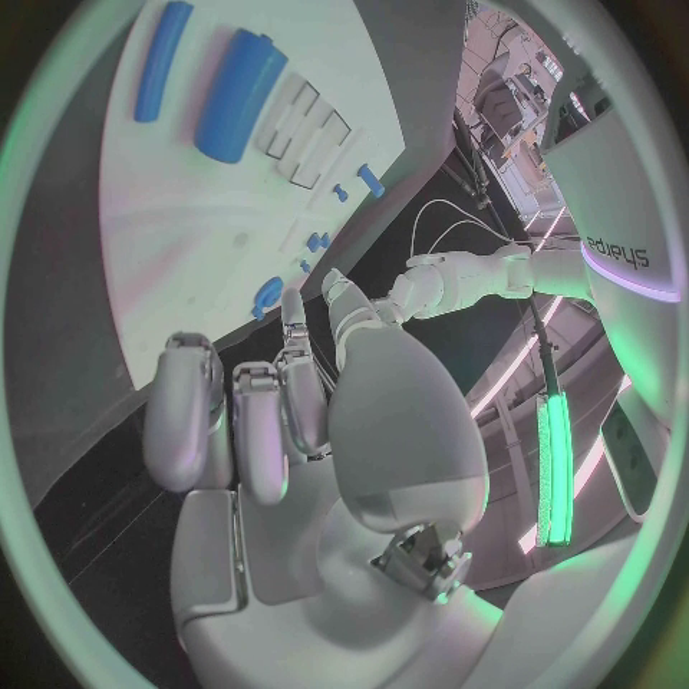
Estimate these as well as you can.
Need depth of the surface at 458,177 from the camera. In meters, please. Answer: 0.54 m
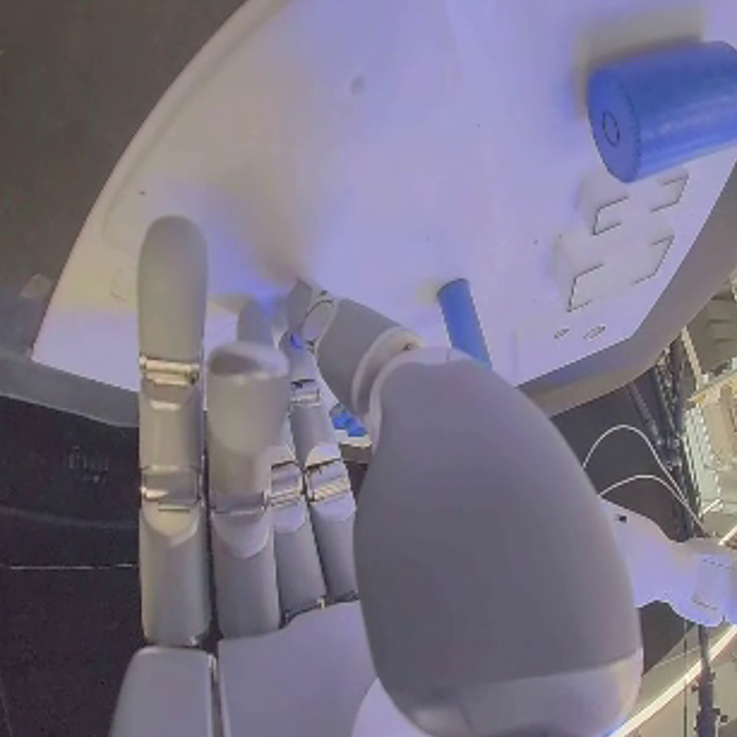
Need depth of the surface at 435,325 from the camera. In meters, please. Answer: 0.20 m
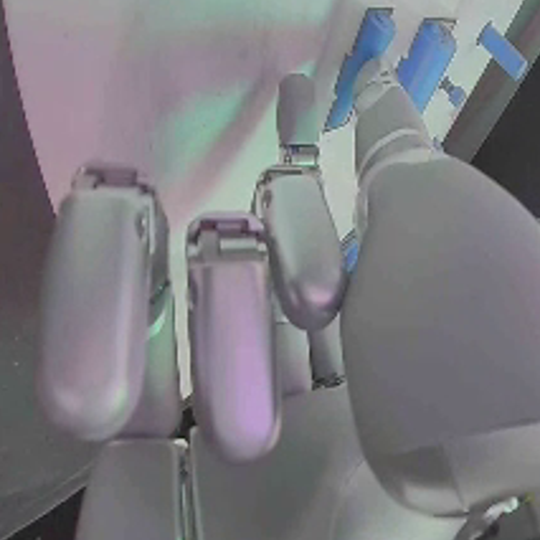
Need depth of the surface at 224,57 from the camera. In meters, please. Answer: 0.10 m
